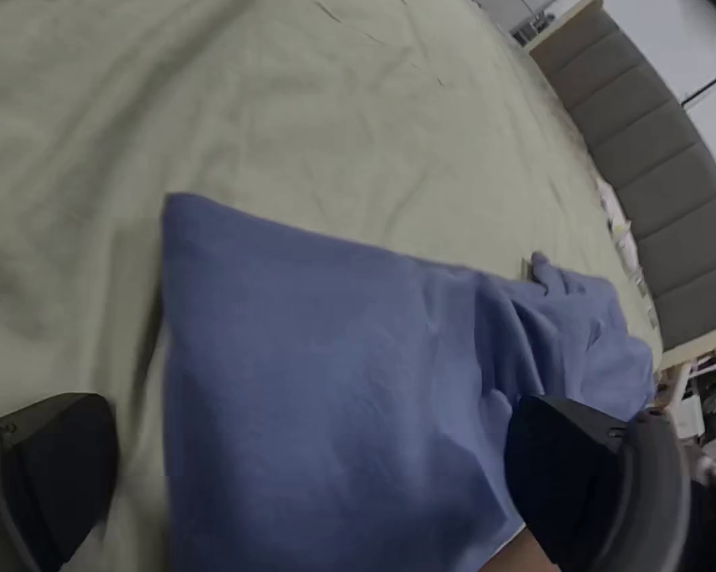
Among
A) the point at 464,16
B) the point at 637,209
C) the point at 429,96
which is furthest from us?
the point at 637,209

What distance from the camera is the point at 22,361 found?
0.239 feet

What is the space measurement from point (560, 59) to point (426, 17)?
993 mm

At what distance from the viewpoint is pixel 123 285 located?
99mm

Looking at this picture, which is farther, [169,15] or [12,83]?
[169,15]

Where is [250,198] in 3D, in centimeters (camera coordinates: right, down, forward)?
(-4.1, -3.3, 14.0)

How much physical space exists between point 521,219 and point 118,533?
35.1 cm

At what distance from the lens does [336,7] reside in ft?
0.82

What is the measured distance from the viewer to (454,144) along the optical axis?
0.28 m

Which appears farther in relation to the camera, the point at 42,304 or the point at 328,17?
the point at 328,17

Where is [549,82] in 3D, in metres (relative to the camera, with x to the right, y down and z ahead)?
(0.689, -0.668, 1.105)

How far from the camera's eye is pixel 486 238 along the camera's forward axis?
0.858ft

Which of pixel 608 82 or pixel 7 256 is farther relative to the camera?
pixel 608 82

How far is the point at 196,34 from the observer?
14.4 cm

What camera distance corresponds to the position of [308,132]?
0.570ft

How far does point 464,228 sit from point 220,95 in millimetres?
168

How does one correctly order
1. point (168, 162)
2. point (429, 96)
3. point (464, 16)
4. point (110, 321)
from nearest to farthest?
point (110, 321), point (168, 162), point (429, 96), point (464, 16)

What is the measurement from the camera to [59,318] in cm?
8.3

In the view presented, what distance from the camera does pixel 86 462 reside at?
0.07 meters

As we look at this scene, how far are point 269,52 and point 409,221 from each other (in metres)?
0.12

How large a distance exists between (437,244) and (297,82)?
118mm

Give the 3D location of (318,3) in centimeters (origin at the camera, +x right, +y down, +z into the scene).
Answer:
(-2.5, -21.2, 23.5)

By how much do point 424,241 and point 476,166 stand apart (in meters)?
0.14
